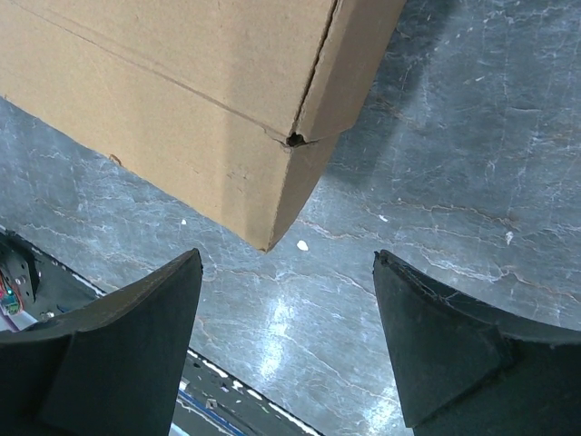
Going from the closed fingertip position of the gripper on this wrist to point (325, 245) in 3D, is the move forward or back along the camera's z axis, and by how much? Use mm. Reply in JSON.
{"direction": "forward", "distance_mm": 65}

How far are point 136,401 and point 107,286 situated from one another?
11.75 inches

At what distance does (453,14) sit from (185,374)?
34.3cm

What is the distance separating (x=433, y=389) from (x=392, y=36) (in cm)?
14.5

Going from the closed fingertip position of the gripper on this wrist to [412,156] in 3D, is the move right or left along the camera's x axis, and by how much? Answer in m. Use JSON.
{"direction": "right", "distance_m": 0.062}

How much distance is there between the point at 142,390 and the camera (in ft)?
0.295

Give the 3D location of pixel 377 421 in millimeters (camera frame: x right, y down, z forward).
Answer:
(60, 141, 244)

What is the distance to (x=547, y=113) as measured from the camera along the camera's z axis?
144mm

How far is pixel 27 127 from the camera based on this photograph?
319mm

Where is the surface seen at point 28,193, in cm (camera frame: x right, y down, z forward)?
(-26.8, -2.6, 35.8)

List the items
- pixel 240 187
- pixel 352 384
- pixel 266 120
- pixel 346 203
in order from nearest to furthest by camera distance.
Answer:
pixel 266 120, pixel 240 187, pixel 346 203, pixel 352 384

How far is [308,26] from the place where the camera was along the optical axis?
11.2 cm

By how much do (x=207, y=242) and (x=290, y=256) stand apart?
6.9 cm

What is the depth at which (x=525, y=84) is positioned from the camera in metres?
0.144

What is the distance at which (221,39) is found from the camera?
0.128 metres

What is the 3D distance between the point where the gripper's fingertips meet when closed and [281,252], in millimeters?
83

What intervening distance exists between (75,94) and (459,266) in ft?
0.710

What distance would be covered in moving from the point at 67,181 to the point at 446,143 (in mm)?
315

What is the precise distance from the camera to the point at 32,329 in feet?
0.235

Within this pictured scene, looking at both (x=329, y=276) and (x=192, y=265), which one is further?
(x=329, y=276)

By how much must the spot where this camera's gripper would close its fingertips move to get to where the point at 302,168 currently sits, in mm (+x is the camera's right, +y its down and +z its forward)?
(7, -38, -2)

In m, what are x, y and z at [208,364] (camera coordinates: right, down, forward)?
(-0.073, 0.129, 0.312)

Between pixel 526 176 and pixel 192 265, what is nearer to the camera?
pixel 192 265

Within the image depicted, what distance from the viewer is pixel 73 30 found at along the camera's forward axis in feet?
0.529

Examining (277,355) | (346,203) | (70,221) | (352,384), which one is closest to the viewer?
(346,203)

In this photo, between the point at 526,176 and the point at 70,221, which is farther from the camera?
the point at 70,221

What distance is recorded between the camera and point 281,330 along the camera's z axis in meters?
0.256
